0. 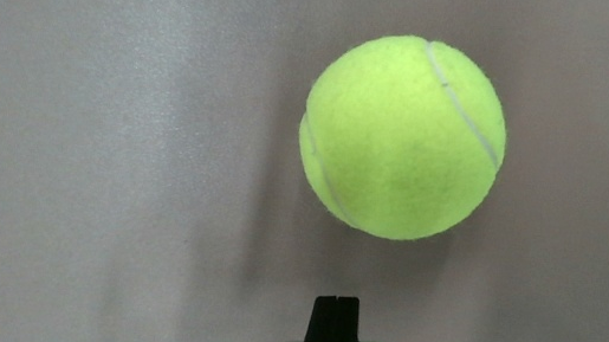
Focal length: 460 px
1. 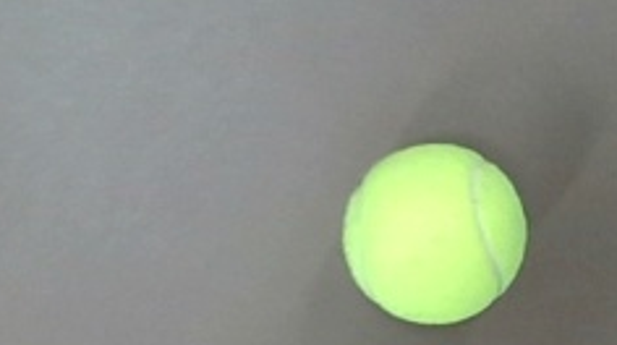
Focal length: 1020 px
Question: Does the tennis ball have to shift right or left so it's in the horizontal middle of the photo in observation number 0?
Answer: left

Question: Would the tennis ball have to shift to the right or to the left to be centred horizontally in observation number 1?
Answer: left

